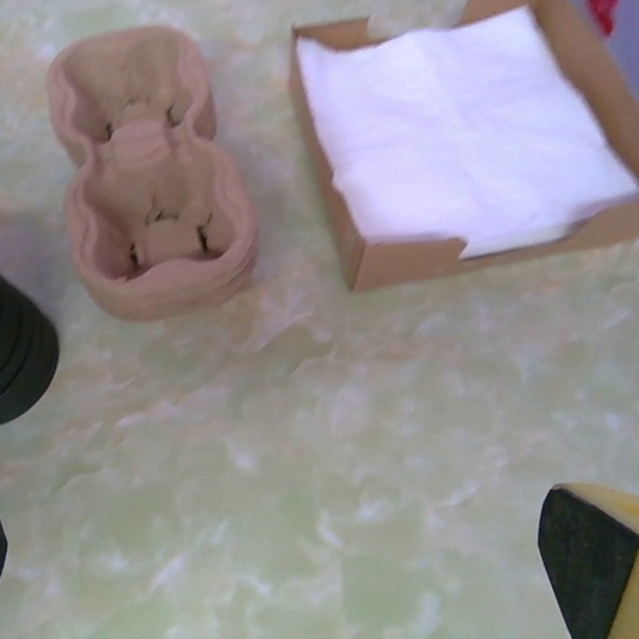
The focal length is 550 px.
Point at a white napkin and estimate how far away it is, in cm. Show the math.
Pixel: (455, 132)
Edges: (328, 159), (587, 109)
Size in pixels = sqrt((587 - 328)^2 + (159 - 109)^2) = 264 px
Real size ≈ 19.5 cm
Distance = focal length * real size / size in pixels = 550 * 19.5 / 264 = 40.6 cm
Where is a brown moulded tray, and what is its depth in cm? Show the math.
Pixel: (162, 218)
Edges: (69, 188), (231, 156)
Size in pixels = sqrt((231 - 69)^2 + (188 - 156)^2) = 165 px
Real size ≈ 9.8 cm
Distance = focal length * real size / size in pixels = 550 * 9.8 / 165 = 32.7 cm
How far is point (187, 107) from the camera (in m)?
0.375
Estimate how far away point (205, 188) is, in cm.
34.6
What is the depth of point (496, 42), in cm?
42.6
